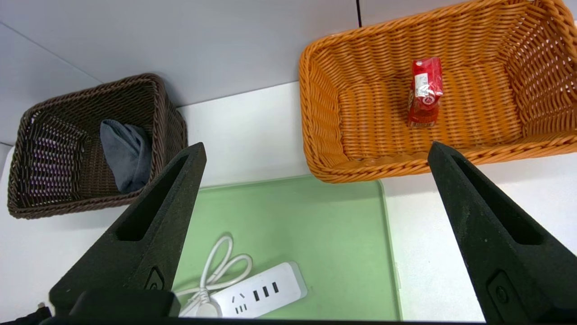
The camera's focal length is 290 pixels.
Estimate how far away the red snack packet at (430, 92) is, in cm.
29.9
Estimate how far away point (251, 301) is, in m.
0.376
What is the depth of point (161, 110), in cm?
42.0
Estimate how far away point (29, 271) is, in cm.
54.9
